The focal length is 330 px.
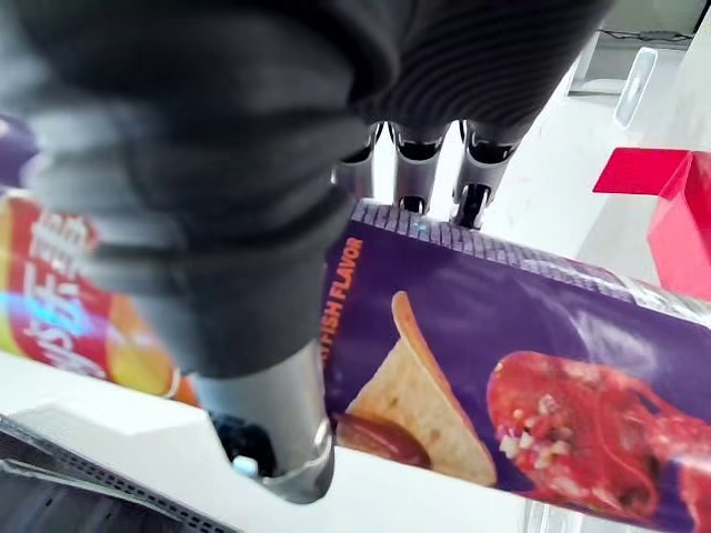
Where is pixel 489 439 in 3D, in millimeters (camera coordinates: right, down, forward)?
(39, 44, 93)

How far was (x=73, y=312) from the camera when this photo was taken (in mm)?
91

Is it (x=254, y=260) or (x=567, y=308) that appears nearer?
(x=254, y=260)

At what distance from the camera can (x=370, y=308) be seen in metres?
0.093

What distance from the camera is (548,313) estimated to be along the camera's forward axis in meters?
0.095

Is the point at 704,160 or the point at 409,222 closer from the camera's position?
the point at 409,222

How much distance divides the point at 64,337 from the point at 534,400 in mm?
131

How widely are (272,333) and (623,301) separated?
0.104 metres

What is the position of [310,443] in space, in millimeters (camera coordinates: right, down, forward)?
(-8, 37, 77)

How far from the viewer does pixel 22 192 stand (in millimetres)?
85

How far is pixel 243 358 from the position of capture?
0.061m

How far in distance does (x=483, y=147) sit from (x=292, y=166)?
90 millimetres

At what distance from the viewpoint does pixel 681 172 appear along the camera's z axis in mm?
312

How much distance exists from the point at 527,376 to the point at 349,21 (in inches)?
3.60

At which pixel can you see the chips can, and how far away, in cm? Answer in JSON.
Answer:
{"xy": [534, 365], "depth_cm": 9.2}

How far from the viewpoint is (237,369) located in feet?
0.204

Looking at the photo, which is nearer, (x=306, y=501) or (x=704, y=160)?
(x=306, y=501)

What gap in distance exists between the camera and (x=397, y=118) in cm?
7.2
